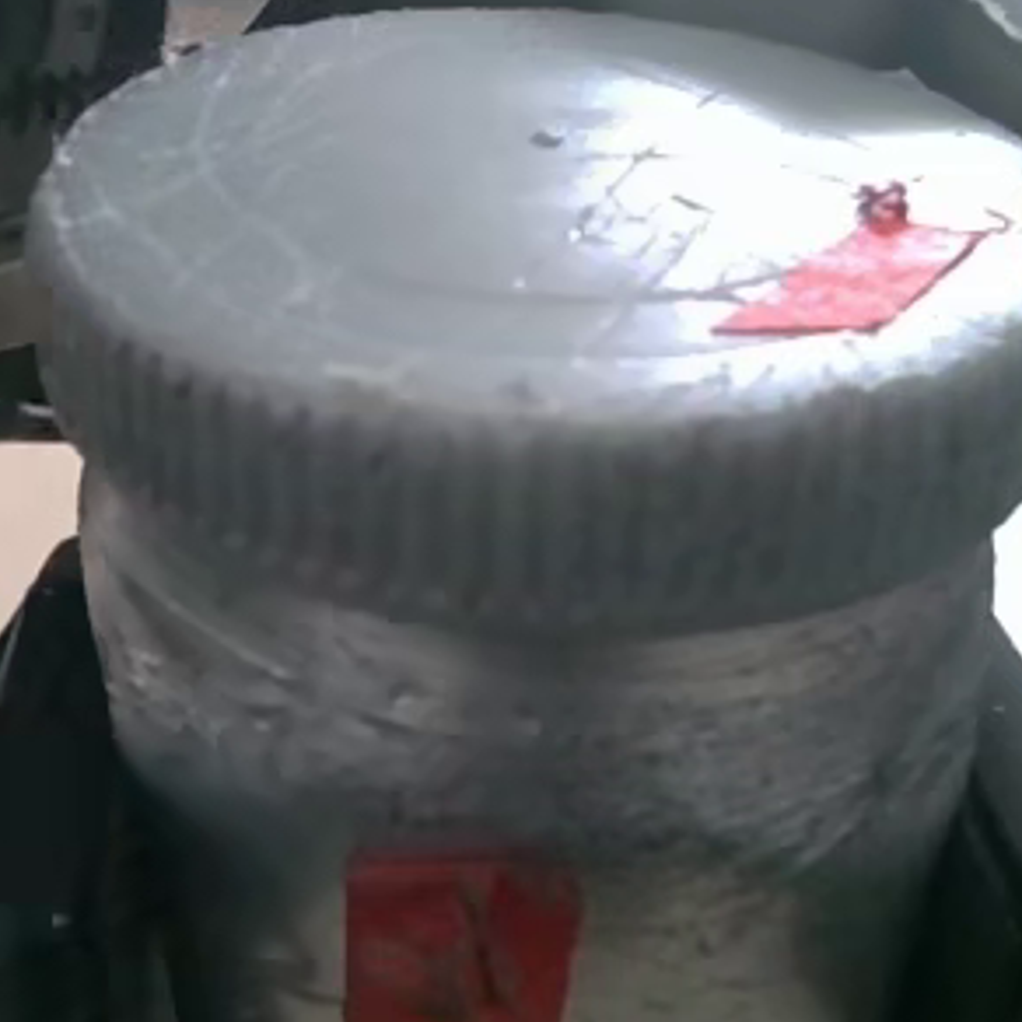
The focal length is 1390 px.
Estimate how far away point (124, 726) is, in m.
0.068
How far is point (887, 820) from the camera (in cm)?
6.1
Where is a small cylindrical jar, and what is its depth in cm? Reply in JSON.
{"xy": [491, 820], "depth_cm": 5.7}
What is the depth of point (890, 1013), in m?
0.070
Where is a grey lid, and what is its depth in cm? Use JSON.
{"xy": [397, 278], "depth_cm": 5.7}
